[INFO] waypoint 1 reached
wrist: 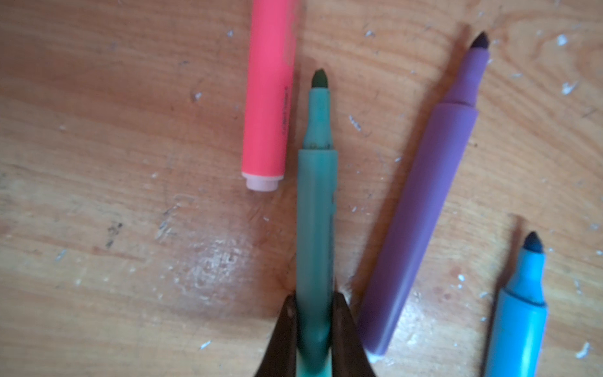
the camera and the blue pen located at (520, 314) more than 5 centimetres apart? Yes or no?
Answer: Yes
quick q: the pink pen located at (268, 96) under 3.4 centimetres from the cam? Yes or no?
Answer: No
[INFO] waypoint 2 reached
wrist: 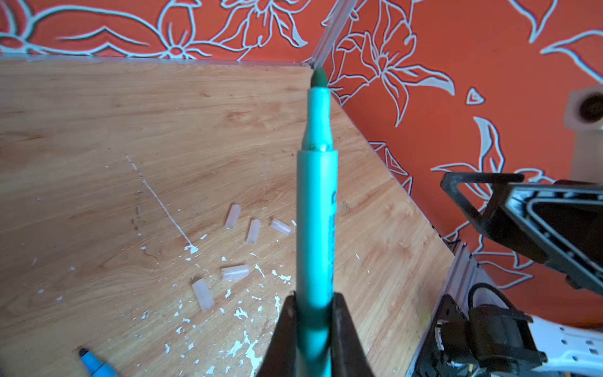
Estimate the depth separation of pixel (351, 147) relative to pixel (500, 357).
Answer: 29.9 centimetres
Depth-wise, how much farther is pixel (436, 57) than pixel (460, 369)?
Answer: 13.4 centimetres
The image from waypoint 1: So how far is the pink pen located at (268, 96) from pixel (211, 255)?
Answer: 6.6 centimetres
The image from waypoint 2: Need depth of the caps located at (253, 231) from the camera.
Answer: 36.2 centimetres
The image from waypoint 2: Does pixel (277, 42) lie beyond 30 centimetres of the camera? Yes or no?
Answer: Yes
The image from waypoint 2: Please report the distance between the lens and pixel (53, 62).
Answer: 36.0 centimetres
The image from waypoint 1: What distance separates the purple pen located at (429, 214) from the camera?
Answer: 8.0 centimetres
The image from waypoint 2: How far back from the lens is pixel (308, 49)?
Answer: 72.7 centimetres
